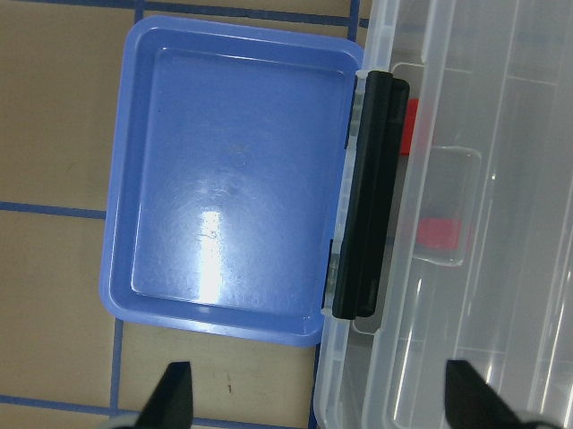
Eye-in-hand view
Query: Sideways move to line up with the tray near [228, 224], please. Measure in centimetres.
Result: 8.2 cm left
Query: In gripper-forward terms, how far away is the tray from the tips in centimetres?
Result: Roughly 31.8 cm
